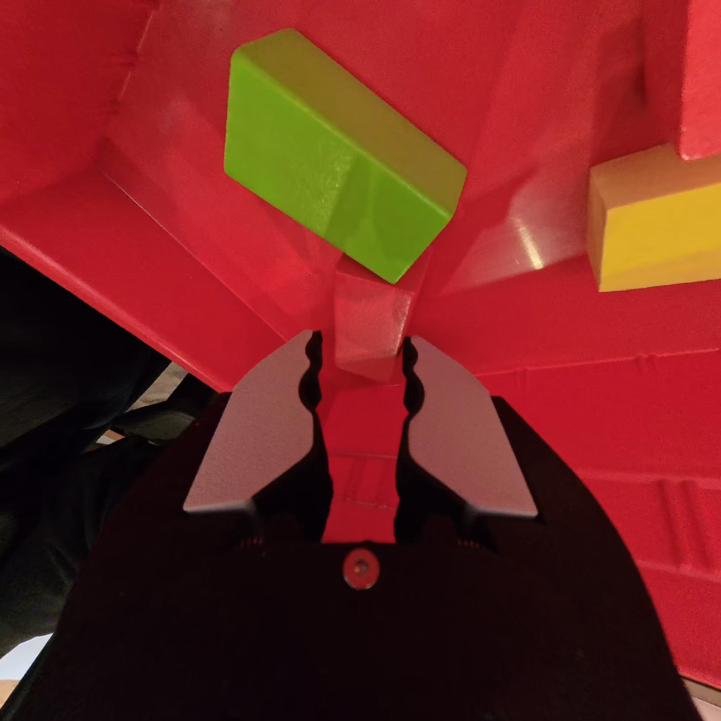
Prompt: closest to cam between the point at x=598, y=327 and the point at x=426, y=13?
(A) the point at x=426, y=13
(B) the point at x=598, y=327
Response: (A)

Prompt: depth check: the point at x=211, y=56 vs the point at x=515, y=392, which is farther
(A) the point at x=211, y=56
(B) the point at x=515, y=392
Response: (B)

Prompt: I'm trying to tell which is farther from the camera, the point at x=441, y=251 or the point at x=401, y=155.
(A) the point at x=441, y=251
(B) the point at x=401, y=155
Response: (A)

